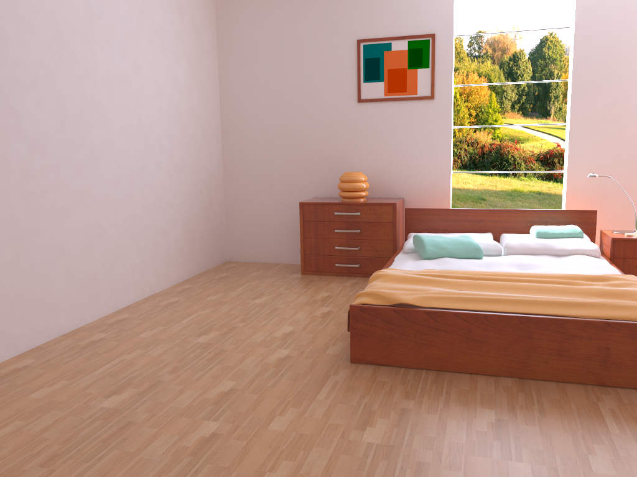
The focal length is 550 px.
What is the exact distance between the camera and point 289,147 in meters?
4.97

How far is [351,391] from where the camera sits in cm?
241

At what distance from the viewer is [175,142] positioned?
4373mm

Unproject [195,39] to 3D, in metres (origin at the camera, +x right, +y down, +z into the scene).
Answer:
(-1.03, -1.68, 4.64)

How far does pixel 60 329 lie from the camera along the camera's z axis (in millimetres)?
3232

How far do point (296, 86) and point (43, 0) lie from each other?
7.37 ft

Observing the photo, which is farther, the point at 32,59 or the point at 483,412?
the point at 32,59

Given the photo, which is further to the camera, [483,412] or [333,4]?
[333,4]

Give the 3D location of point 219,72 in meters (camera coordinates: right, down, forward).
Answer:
(-0.90, -1.52, 5.04)

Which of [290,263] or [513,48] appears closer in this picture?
[290,263]

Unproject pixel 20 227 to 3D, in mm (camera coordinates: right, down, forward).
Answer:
(-1585, -58, 2931)

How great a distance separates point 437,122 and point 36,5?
2.99 meters

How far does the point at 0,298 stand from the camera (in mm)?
2820

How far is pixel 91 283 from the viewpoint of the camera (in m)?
3.48

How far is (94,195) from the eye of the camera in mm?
3481

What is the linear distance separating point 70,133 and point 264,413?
210 centimetres

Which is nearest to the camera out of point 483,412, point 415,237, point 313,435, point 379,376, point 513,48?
point 313,435

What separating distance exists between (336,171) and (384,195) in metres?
0.48

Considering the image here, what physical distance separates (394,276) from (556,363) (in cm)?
95

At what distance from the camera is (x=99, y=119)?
11.5ft

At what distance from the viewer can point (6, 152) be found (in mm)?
2833

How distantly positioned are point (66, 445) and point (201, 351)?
0.97m

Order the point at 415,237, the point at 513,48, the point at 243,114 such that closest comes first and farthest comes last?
the point at 415,237 < the point at 243,114 < the point at 513,48
